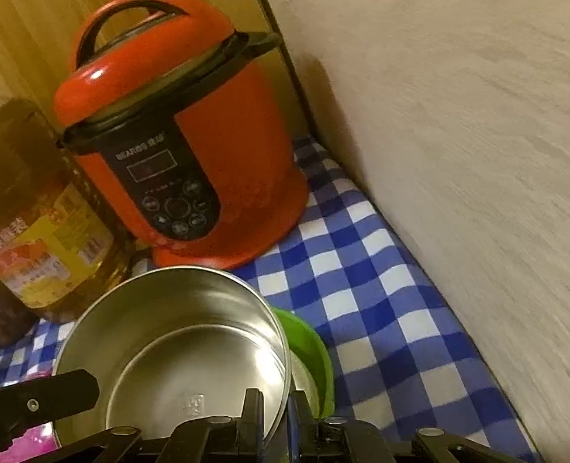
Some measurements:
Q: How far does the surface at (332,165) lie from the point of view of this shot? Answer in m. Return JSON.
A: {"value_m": 0.548}
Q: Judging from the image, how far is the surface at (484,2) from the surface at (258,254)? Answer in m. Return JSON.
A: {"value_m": 0.357}
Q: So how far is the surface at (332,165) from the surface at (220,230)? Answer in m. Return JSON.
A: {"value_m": 0.192}
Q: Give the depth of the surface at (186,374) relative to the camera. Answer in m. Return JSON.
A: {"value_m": 0.189}
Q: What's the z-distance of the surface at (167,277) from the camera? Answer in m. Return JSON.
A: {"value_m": 0.182}
